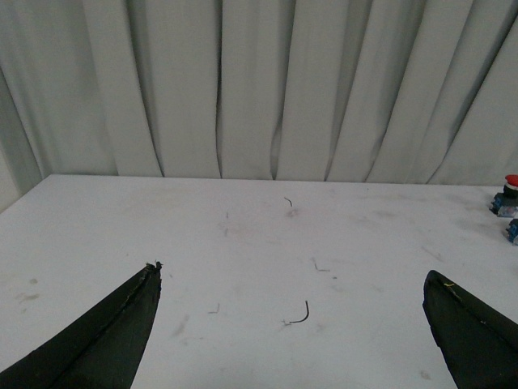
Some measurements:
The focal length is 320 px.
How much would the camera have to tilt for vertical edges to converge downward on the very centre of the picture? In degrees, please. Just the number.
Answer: 60
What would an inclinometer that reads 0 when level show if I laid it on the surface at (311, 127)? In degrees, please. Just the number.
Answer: 80
